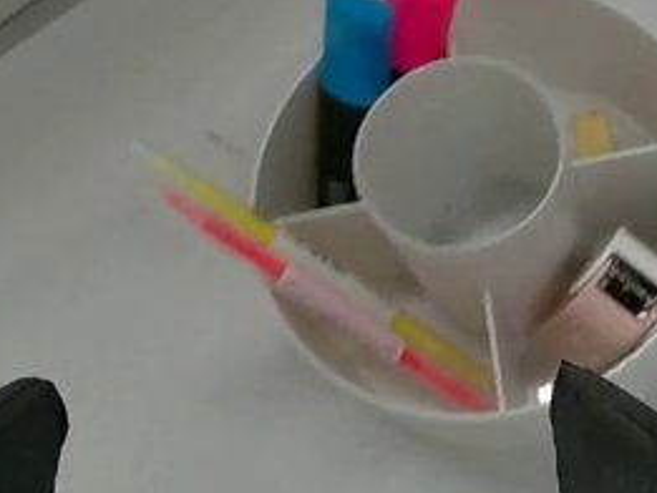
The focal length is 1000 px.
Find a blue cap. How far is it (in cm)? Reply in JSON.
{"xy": [361, 21], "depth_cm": 31.5}
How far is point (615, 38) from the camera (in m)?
0.34
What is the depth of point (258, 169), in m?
0.33
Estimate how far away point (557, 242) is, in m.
0.29
